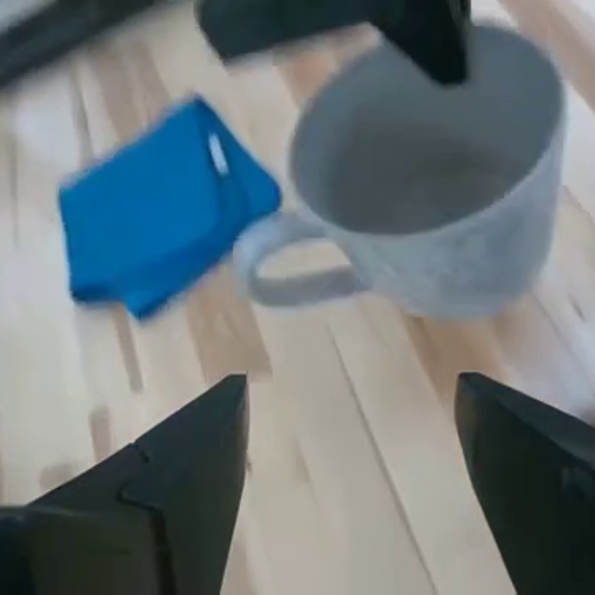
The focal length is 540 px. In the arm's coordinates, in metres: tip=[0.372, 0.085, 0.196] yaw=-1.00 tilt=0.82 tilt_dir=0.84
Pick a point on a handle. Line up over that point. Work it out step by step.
Handle: at (283, 230)
Going straight down, the gripper lands at: (424, 486)
Error right in the image ≈ -0.037 m
Error up in the image ≈ 0.082 m
Image right, in the arm's axes = (cos(yaw), sin(yaw)) = (cos(-1.00), sin(-1.00)) = (0.540, -0.841)
Image up, in the arm's axes = (-sin(yaw), cos(yaw)) = (0.841, 0.540)
Move = error right × image right + error up × image up = -0.037 × (0.540, -0.841) + 0.082 × (0.841, 0.540) = (0.049, 0.075) m
Goal = tip + move = (0.372, 0.085) + (0.049, 0.075) = (0.421, 0.160) m
Distance to move = √(0.049² + 0.075²) = 0.090 m
Lined up already (within 0.02 m)? 0.090 ≥ 0.02, so no
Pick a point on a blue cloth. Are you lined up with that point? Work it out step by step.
Blue cloth: at (157, 214)
Going straight down, the gripper lands at: (424, 486)
Error right in the image ≈ -0.182 m
Error up in the image ≈ 0.200 m
Image right, in the arm's axes = (cos(yaw), sin(yaw)) = (cos(-1.00), sin(-1.00)) = (0.540, -0.841)
Image up, in the arm's axes = (-sin(yaw), cos(yaw)) = (0.841, 0.540)
Move = error right × image right + error up × image up = -0.182 × (0.540, -0.841) + 0.200 × (0.841, 0.540) = (0.070, 0.261) m
Goal = tip + move = (0.372, 0.085) + (0.070, 0.261) = (0.442, 0.346) m
Distance to move = √(0.070² + 0.261²) = 0.270 m
Lined up (within 0.02 m)? 0.270 ≥ 0.02, so no
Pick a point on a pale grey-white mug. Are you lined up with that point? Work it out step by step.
Pale grey-white mug: at (425, 159)
Going straight down, the gripper lands at: (424, 486)
Error right in the image ≈ 0.020 m
Error up in the image ≈ 0.140 m
Image right, in the arm's axes = (cos(yaw), sin(yaw)) = (cos(-1.00), sin(-1.00)) = (0.540, -0.841)
Image up, in the arm's axes = (-sin(yaw), cos(yaw)) = (0.841, 0.540)
Move = error right × image right + error up × image up = 0.020 × (0.540, -0.841) + 0.140 × (0.841, 0.540) = (0.129, 0.059) m
Goal = tip + move = (0.372, 0.085) + (0.129, 0.059) = (0.501, 0.144) m
Distance to move = √(0.129² + 0.059²) = 0.142 m
Lined up (within 0.02 m)? 0.142 ≥ 0.02, so no
